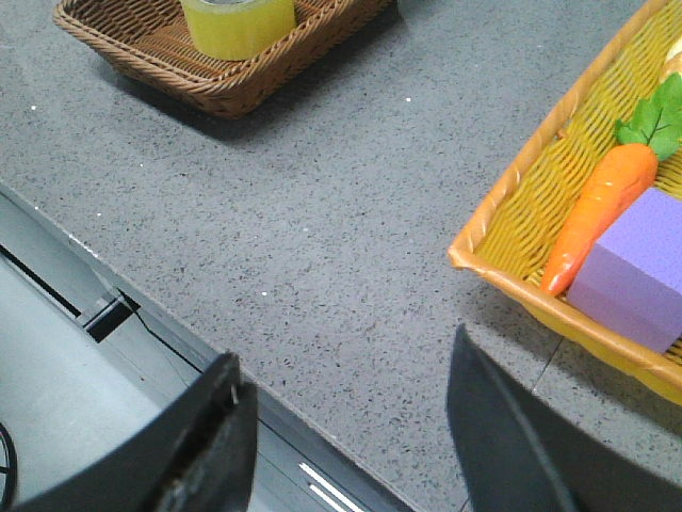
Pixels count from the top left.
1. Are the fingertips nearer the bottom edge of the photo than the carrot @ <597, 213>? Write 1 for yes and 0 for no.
1
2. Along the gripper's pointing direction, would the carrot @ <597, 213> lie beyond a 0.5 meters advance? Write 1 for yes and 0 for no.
0
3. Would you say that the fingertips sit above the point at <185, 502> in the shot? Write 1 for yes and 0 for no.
1
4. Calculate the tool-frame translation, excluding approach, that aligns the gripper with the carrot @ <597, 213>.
right: 6.4 inches; down: 1.2 inches
